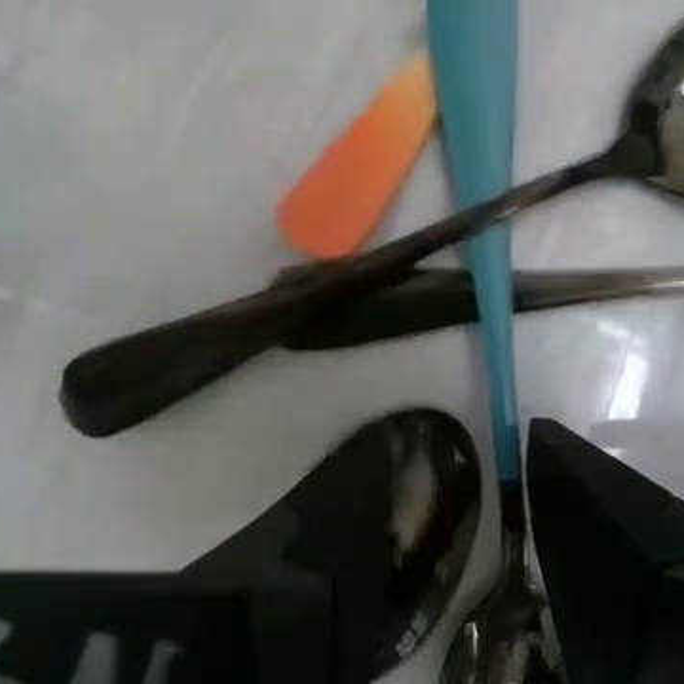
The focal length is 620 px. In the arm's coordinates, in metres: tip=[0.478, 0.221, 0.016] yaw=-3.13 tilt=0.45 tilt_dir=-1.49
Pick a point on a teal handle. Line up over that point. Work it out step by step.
Teal handle: pixel (470, 190)
Spot straight below the gripper: (454, 452)
Error right in the picture ≈ 0.004 m
Error up in the picture ≈ 0.047 m
Picture right, in the arm's axes = (cos(yaw), sin(yaw)) = (cos(-3.13), sin(-3.13)) = (-1.000, -0.012)
Picture up, in the arm's axes = (-sin(yaw), cos(yaw)) = (0.012, -1.000)
Move = error right · picture right + error up · picture up = 0.004 · (-1.000, -0.012) + 0.047 · (0.012, -1.000) = (-0.003, -0.047) m
Goal = tip + move = (0.478, 0.221) + (-0.003, -0.047) = (0.475, 0.174) m
Distance to move = √((-0.003)² + (-0.047)²) = 0.047 m
Lined up already (within 0.02 m)? 0.047 ≥ 0.02, so no
